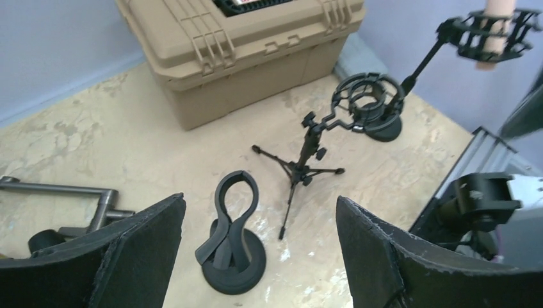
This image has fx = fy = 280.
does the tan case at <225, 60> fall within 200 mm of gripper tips No
